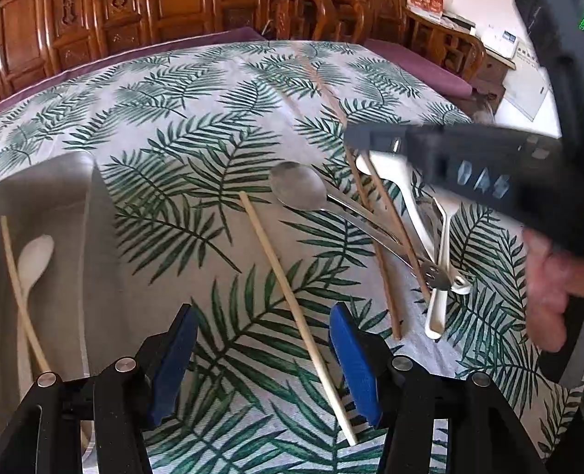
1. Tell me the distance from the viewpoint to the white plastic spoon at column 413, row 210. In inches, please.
8.7
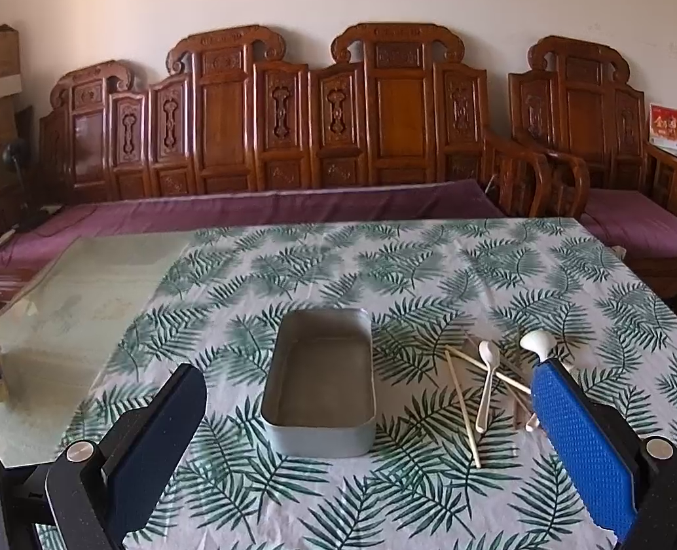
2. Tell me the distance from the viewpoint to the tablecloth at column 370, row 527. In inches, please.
12.8
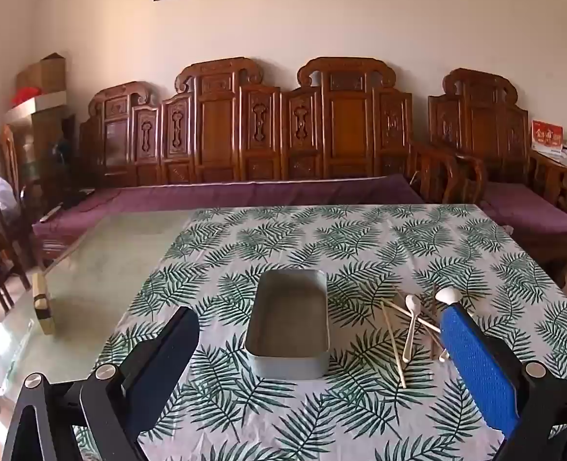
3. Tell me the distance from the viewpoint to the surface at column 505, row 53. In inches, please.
46.0
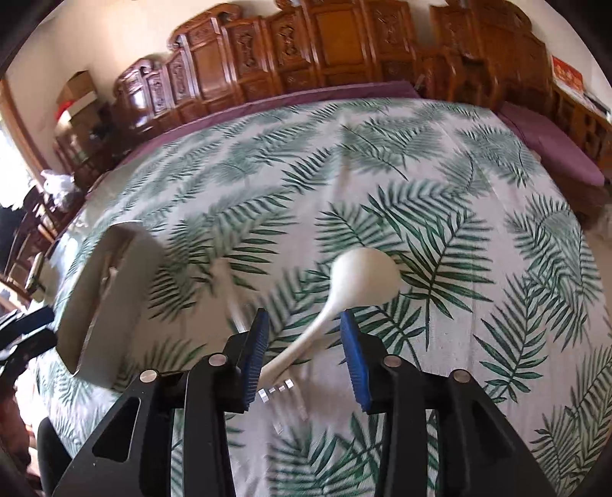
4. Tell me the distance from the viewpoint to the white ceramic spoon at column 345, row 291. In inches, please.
6.3
